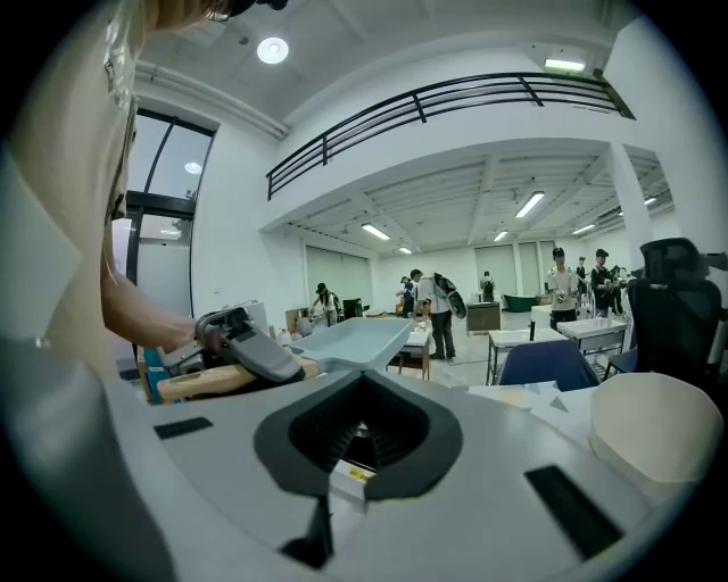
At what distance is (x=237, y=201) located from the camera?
2494 mm

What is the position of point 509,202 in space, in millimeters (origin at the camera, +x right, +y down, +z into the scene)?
(2866, -1654, 2602)

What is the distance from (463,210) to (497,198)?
77.9cm

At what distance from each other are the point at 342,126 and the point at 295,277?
298.0 cm

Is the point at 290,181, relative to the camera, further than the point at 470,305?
No

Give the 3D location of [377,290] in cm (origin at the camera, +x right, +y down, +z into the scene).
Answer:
(46.9, 14.4, 614.8)

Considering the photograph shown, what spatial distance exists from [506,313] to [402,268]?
145.65 inches

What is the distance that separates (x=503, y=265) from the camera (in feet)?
14.35

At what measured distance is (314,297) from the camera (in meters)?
4.06

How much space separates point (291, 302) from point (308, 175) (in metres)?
2.47

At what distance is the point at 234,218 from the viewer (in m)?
2.49

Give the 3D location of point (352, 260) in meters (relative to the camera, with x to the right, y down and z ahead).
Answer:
(-0.386, -0.827, 5.493)

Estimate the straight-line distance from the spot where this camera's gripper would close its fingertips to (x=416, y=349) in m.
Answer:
1.67

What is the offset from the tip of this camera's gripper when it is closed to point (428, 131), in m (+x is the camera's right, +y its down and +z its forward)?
(0.666, -1.648, 1.239)

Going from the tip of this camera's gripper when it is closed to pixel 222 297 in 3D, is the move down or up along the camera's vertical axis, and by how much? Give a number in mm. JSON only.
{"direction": "down", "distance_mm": 123}

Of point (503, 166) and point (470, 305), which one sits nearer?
point (503, 166)

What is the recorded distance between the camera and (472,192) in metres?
2.48

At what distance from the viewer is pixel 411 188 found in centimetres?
242.5

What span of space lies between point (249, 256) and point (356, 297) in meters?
3.45

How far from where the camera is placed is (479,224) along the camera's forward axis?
11.772ft

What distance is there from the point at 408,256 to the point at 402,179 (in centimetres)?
359.3

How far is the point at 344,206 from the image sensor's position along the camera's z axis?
2909 millimetres

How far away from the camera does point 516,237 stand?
4032mm

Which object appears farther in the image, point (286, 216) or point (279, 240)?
point (279, 240)

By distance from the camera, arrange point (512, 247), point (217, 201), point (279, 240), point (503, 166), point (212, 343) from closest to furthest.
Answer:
point (212, 343), point (503, 166), point (217, 201), point (279, 240), point (512, 247)

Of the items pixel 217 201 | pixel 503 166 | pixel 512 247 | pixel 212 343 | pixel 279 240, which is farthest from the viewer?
pixel 512 247

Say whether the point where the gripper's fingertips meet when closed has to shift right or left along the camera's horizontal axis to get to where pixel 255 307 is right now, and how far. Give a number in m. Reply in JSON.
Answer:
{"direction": "left", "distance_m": 0.137}
